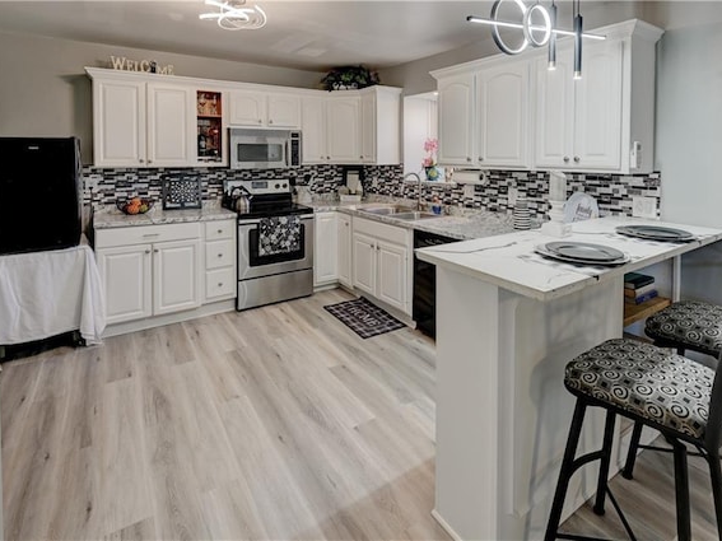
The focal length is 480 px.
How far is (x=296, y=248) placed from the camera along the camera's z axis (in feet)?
15.5

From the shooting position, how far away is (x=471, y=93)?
352 cm

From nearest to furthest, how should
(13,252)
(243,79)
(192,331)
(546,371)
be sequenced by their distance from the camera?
(546,371)
(13,252)
(192,331)
(243,79)

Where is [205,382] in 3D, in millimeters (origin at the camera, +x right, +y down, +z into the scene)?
(-1001, 723, 3112)

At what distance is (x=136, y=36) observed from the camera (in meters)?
3.95

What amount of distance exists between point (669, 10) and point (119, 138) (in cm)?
404

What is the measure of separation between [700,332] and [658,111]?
4.59 feet

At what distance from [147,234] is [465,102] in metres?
2.76

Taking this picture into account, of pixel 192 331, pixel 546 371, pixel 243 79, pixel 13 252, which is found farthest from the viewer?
pixel 243 79

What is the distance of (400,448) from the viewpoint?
2365 mm

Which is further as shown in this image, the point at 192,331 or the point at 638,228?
the point at 192,331

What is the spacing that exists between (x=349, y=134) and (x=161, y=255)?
2.33 meters

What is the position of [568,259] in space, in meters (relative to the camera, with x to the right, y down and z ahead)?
(0.74, -0.04, 1.66)

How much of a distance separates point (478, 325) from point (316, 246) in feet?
11.3

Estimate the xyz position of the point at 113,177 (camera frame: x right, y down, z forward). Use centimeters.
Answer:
(-224, -84, 440)

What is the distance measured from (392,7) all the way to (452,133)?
102 centimetres

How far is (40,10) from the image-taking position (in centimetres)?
338

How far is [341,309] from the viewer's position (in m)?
4.52

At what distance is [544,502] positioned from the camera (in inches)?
70.6

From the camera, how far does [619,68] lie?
251 centimetres

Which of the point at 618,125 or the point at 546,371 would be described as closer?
the point at 546,371

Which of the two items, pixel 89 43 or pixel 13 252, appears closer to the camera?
pixel 13 252

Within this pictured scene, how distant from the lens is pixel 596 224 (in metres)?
2.58
